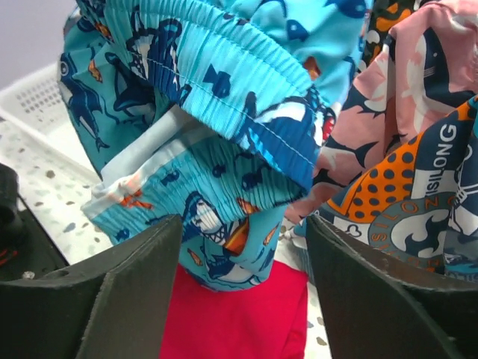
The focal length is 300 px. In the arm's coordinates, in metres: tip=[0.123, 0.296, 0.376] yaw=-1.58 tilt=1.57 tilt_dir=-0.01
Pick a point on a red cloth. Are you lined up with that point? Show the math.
Red cloth: at (259, 321)
Where the gripper would land if lowered straight down: (195, 348)
Offset right in the picture ≈ 0.091 m
Offset up in the picture ≈ 0.038 m
Picture right, in the arm's axes = (cos(yaw), sin(yaw)) = (cos(-1.58), sin(-1.58)) = (-0.009, -1.000)
Picture up, in the arm's axes = (-sin(yaw), cos(yaw)) = (1.000, -0.009)
Move = offset right × picture right + offset up × picture up = 0.091 × (-0.009, -1.000) + 0.038 × (1.000, -0.009) = (0.037, -0.091) m
New position = tip + move = (0.123, 0.296) + (0.037, -0.091) = (0.160, 0.205) m
Distance to move = √(0.037² + (-0.091)²) = 0.098 m
Lined up (within 0.02 m)? 0.098 ≥ 0.02, so no
